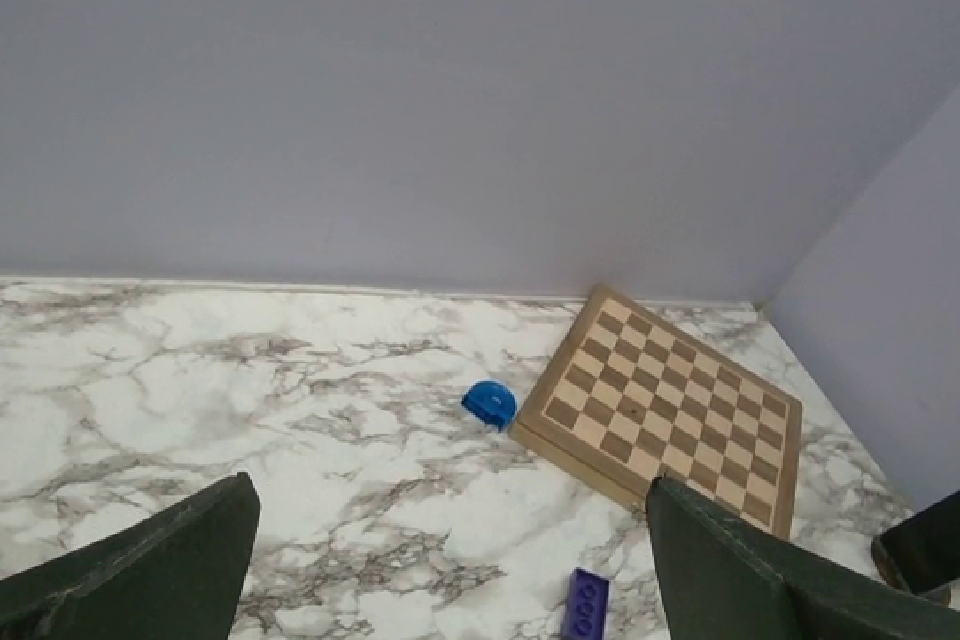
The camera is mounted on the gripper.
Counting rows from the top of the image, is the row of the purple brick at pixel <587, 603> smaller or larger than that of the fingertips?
larger
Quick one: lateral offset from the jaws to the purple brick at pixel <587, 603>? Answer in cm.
9.4 centimeters right
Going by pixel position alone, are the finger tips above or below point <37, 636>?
above
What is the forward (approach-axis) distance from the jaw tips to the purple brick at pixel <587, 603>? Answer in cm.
15.7 centimeters
